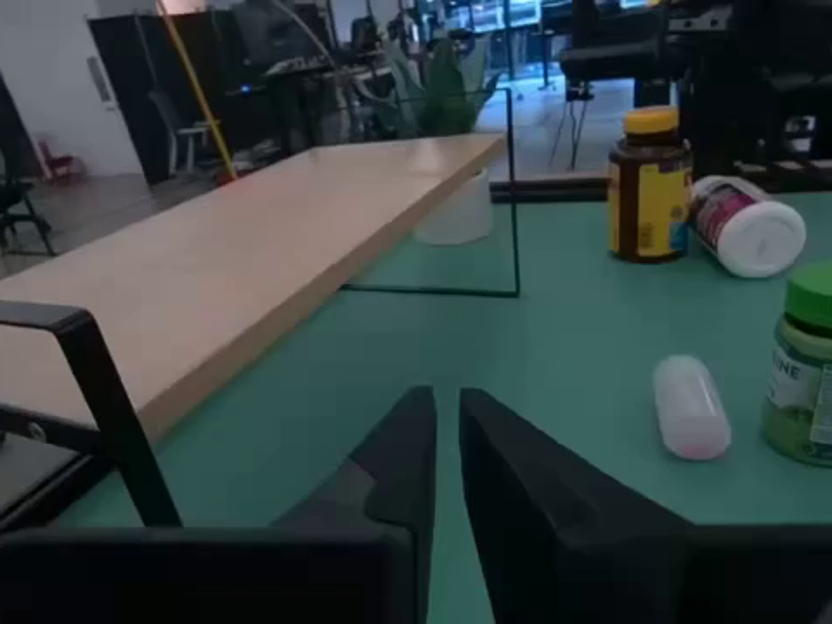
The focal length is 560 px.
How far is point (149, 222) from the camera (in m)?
0.368
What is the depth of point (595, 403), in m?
0.356
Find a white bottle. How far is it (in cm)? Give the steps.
Pixel: (747, 226)
Endpoints: (693, 198), (792, 259)
Size in the image = √((792 - 693)² + (259 - 198)²) = 116 px
Actual size ≈ 9.9 cm
Distance from the camera = focal length × actual size / size in the image = 560 × 9.9 / 116 = 47.8 cm
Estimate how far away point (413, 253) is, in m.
0.651
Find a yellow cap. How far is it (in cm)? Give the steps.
Pixel: (652, 120)
Endpoints: (624, 122), (679, 117)
Size in the image = √((679 - 624)² + (122 - 117)²) = 55 px
Actual size ≈ 4.6 cm
Distance from the camera = focal length × actual size / size in the image = 560 × 4.6 / 55 = 46.8 cm
